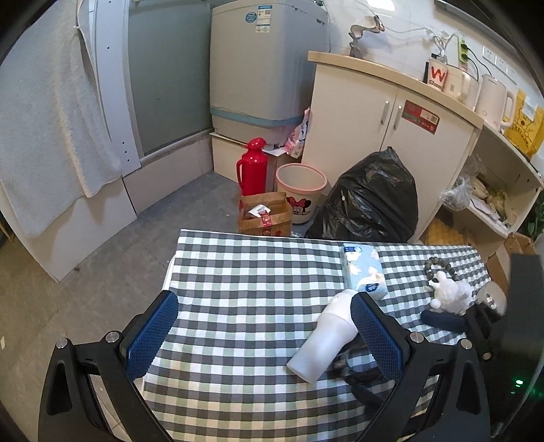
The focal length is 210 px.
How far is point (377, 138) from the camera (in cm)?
70.2
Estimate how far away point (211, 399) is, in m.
0.14
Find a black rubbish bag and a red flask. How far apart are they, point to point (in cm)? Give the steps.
Black rubbish bag: pixel (371, 203), depth ≈ 72.6 cm
Red flask: pixel (252, 178), depth ≈ 94.7 cm
Difference across the image ≈ 48.6 cm
Depth difference = 94.7 - 72.6 = 22.1 cm
Distance = √(difference across the image² + depth difference²) = √(48.6² + 22.1²) = 53.4 cm
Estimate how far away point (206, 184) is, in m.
1.24
